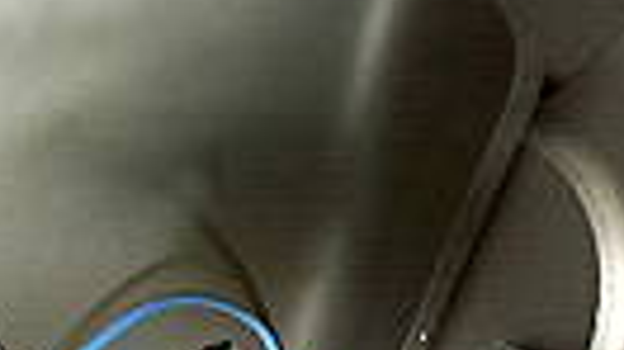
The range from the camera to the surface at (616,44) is 13 cm.
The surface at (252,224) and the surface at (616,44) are 13 cm apart.
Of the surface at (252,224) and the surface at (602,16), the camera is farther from the surface at (252,224).
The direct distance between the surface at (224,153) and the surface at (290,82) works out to 3 cm.
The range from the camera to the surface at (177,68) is 14 cm.
